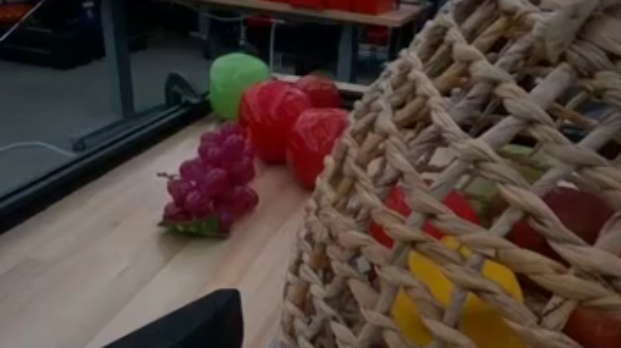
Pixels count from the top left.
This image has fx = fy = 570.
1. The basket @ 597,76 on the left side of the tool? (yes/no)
No
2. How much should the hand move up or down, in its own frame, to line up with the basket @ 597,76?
Up: 4.1 cm
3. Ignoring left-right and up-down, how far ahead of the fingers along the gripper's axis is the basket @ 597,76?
~4.9 cm
